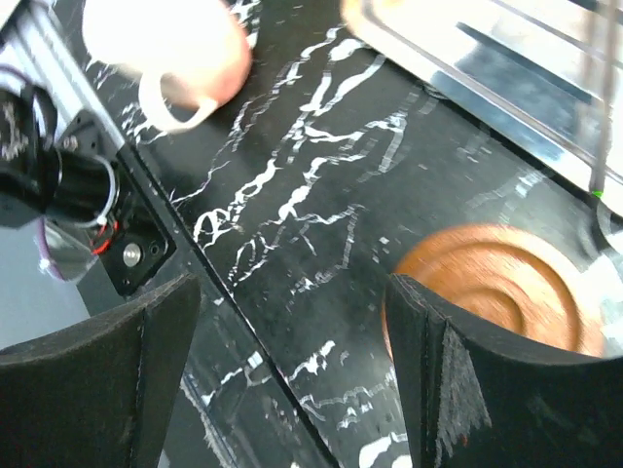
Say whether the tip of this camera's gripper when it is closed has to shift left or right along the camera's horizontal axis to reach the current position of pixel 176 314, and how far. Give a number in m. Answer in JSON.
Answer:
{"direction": "left", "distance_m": 0.035}

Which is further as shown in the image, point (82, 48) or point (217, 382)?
point (82, 48)

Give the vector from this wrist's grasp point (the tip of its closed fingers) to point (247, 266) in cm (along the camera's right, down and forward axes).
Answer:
(-4.0, 0.5, 13.6)

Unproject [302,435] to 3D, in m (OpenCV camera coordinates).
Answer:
(-0.007, 0.131, 0.252)

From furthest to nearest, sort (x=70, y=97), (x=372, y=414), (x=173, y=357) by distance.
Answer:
(x=70, y=97), (x=372, y=414), (x=173, y=357)

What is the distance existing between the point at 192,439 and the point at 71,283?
19.7 centimetres

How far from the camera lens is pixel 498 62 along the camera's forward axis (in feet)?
0.759

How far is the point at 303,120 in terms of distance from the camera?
28.3 cm

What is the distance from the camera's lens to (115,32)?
25.1 cm

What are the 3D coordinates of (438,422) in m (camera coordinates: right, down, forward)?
(0.030, 0.044, 0.091)

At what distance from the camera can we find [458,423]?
0.080m

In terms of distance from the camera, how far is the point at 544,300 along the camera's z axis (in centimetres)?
19.9

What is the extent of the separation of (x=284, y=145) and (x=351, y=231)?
8.6cm

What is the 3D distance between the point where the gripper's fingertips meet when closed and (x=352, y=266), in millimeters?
108

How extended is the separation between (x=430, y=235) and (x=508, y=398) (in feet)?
0.590

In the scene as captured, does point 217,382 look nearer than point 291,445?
No

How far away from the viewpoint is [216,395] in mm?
283

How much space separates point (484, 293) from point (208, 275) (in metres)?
0.198

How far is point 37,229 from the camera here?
1.312 ft

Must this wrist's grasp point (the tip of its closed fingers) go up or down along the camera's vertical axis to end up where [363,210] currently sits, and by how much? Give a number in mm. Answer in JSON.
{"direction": "up", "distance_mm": 35}

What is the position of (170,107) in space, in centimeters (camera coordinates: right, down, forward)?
(-12.6, -11.6, 34.0)

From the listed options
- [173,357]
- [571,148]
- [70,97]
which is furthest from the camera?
[70,97]

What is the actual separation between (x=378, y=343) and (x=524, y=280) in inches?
3.60

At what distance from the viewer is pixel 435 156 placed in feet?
0.789

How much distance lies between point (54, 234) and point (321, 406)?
323 mm

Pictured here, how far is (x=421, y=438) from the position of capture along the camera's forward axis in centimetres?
10.5

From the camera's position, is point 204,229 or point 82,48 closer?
point 204,229
